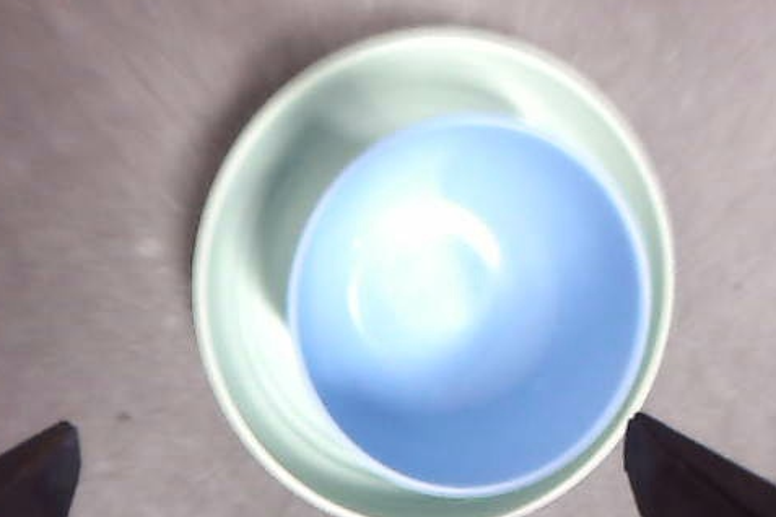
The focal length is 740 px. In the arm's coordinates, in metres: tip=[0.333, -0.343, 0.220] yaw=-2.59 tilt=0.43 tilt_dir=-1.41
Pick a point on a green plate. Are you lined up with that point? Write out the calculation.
Green plate: pixel (396, 80)
Spot straight below the gripper: (282, 350)
Gap right in the picture ≈ 0.047 m
Gap up in the picture ≈ 0.110 m
Picture right, in the arm's axes = (cos(yaw), sin(yaw)) = (cos(-2.59), sin(-2.59)) = (-0.852, -0.524)
Picture up, in the arm's axes = (-sin(yaw), cos(yaw)) = (0.524, -0.852)
Move = gap right × picture right + gap up × picture up = 0.047 × (-0.852, -0.524) + 0.110 × (0.524, -0.852) = (0.018, -0.118) m
Goal = tip + move = (0.333, -0.343) + (0.018, -0.118) = (0.351, -0.461) m
Distance to move = √(0.018² + (-0.118)²) = 0.119 m
Lined up (within 0.02 m)? 0.119 ≥ 0.02, so no
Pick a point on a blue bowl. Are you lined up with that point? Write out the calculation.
Blue bowl: pixel (470, 293)
Spot straight below the gripper: (282, 350)
Gap right in the picture ≈ 0.083 m
Gap up in the picture ≈ 0.023 m
Picture right, in the arm's axes = (cos(yaw), sin(yaw)) = (cos(-2.59), sin(-2.59)) = (-0.852, -0.524)
Picture up, in the arm's axes = (-sin(yaw), cos(yaw)) = (0.524, -0.852)
Move = gap right × picture right + gap up × picture up = 0.083 × (-0.852, -0.524) + 0.023 × (0.524, -0.852) = (-0.059, -0.063) m
Goal = tip + move = (0.333, -0.343) + (-0.059, -0.063) = (0.274, -0.406) m
Distance to move = √((-0.059)² + (-0.063)²) = 0.086 m
Lined up (within 0.02 m)? 0.086 ≥ 0.02, so no
